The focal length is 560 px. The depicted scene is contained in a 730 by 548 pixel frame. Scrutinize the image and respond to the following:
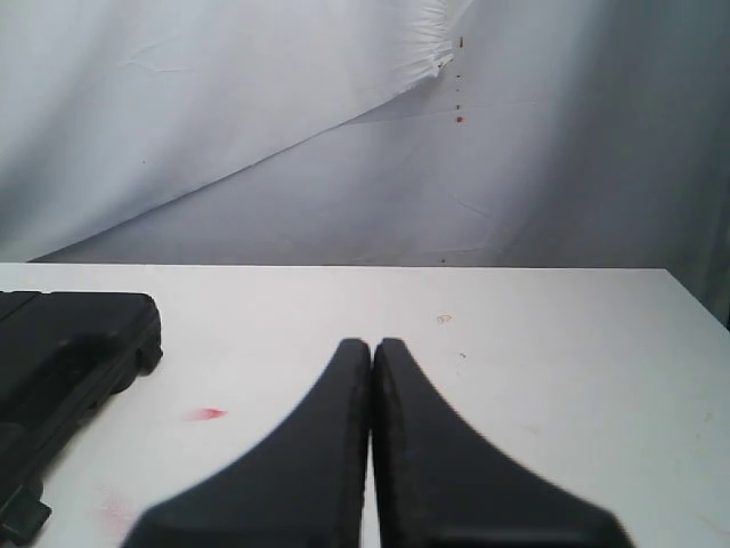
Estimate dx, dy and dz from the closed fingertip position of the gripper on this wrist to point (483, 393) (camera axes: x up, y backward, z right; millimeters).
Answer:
(-88, -361, 100)

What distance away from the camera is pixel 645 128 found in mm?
919

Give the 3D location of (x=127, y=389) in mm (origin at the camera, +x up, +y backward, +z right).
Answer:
(-120, -491, -205)

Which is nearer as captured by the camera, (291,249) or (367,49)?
(367,49)

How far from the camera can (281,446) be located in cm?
7.4

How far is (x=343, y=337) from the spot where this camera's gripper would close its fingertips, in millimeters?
451

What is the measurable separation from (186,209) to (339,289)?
0.473m

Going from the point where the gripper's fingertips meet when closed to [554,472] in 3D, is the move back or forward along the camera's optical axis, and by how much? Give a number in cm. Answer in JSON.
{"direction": "forward", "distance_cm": 27.8}

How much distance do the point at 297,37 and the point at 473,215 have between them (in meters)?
0.422

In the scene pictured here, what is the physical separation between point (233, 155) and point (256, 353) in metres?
0.506

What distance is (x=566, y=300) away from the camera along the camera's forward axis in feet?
2.074

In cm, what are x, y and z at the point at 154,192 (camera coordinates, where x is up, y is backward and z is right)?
(10.3, -99.5, -36.8)

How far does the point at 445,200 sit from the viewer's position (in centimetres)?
99.4

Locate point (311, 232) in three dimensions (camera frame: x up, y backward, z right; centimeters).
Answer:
(3.4, -103.4, -9.6)

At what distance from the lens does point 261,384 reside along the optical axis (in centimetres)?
49.7

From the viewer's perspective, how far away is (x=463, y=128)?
937 millimetres

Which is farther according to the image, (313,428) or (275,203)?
(275,203)

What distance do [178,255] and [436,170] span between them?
0.507 meters

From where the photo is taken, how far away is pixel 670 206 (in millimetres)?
973

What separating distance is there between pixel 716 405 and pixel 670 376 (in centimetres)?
4.5

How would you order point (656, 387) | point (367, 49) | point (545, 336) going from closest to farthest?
1. point (656, 387)
2. point (545, 336)
3. point (367, 49)

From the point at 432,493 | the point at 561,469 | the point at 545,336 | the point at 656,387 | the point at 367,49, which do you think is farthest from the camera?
the point at 367,49

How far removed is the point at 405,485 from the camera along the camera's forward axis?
0.064 m

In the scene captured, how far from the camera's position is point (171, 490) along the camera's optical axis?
387 mm

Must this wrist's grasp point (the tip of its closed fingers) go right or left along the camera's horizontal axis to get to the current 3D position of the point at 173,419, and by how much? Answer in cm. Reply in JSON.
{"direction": "left", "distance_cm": 15.4}

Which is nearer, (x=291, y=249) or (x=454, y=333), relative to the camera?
(x=454, y=333)

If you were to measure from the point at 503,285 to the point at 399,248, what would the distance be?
0.391m
